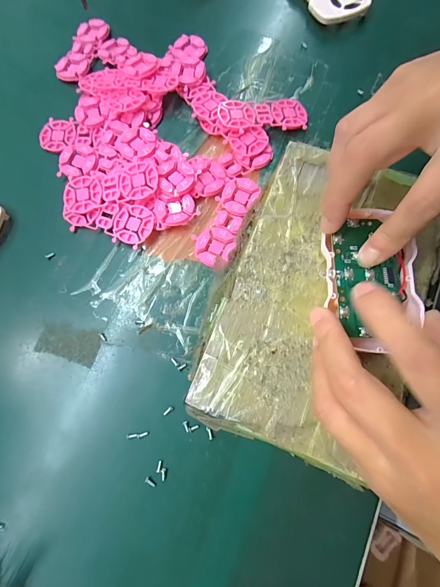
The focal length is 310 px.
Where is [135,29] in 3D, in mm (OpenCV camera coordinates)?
(-94, -292, 337)

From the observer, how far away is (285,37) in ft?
0.949

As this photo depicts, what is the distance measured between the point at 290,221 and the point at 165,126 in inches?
5.71

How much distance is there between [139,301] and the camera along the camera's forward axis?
22.5 centimetres

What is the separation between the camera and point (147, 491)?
19.3 centimetres

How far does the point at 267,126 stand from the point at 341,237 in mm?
130

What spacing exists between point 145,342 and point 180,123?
0.623ft

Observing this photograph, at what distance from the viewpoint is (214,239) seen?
233mm

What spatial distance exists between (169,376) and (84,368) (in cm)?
6.0

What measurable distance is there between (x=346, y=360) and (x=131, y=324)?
14.6 cm

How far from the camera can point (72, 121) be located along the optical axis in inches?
10.40

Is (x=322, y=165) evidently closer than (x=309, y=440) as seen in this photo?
No

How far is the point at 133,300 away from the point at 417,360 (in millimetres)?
177

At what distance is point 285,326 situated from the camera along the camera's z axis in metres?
0.193

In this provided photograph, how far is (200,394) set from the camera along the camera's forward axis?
18.4cm

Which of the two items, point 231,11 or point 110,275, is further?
point 231,11

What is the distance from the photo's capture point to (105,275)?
0.760 ft

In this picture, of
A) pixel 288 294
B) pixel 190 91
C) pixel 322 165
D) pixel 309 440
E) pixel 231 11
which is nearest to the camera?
pixel 309 440

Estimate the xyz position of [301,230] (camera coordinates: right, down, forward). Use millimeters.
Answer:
(56, -44, 211)

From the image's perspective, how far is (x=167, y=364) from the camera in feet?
0.697

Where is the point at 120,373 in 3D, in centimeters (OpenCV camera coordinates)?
(-6.9, 5.6, 21.2)

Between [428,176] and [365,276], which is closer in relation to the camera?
[428,176]

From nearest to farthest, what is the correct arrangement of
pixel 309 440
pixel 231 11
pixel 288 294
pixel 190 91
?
pixel 309 440 < pixel 288 294 < pixel 190 91 < pixel 231 11
